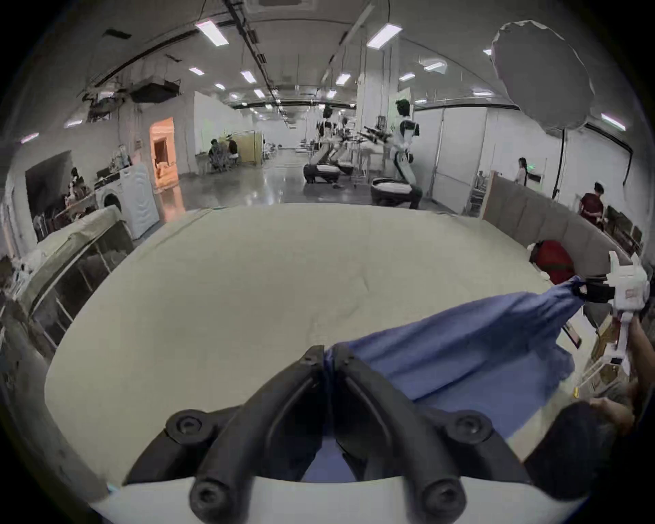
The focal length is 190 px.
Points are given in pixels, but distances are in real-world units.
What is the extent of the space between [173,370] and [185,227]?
70.8 cm

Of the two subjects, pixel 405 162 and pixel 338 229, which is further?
pixel 405 162

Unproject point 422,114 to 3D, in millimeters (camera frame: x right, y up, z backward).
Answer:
(1910, 2996, -2865)

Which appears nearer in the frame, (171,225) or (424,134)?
(171,225)

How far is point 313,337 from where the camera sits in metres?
0.328

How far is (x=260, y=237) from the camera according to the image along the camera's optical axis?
0.646 m

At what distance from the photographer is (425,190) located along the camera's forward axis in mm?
3331

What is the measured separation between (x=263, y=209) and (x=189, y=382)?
81.9 cm

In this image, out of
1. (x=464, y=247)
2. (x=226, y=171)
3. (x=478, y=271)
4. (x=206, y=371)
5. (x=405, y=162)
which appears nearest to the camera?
(x=206, y=371)

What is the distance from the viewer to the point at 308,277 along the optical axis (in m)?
0.478

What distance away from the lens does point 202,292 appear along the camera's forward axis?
0.399 meters

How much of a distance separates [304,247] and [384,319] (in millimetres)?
339

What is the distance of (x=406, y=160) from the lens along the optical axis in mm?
2283

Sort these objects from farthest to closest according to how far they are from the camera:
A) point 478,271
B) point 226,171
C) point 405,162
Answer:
point 226,171 > point 405,162 > point 478,271

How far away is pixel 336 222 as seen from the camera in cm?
78.4

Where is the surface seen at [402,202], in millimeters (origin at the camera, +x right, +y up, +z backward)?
(1021, 828, -2462)

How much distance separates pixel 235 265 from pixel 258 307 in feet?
0.607

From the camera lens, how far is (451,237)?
765mm

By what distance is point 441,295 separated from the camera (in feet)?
1.431

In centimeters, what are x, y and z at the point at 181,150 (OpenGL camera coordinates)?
(-493.1, 376.4, -457.0)

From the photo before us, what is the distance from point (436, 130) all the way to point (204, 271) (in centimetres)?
400.3

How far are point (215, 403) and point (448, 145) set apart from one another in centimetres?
383.9
